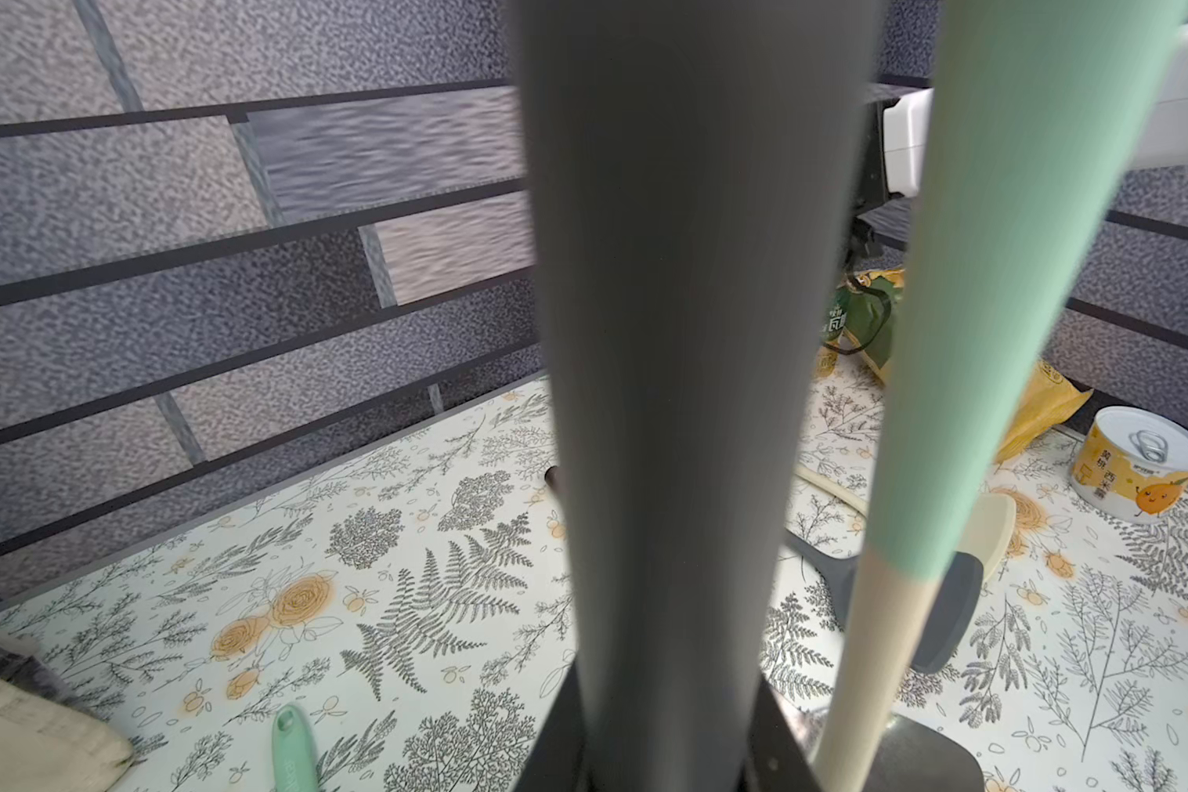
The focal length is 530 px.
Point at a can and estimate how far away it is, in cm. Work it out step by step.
Position in the image: (1140, 457)
Endpoints: (1112, 514), (1161, 417)
Apparent size = √((1161 − 1112)² + (514 − 417)²) = 109 px
Real size ≈ 9.1 cm
Distance from the camera = focal length × real size ÷ apparent size = 530 × 9.1 ÷ 109 = 44.2 cm
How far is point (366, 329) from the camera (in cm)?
52.5
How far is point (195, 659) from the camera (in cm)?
36.3
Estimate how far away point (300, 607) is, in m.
0.39
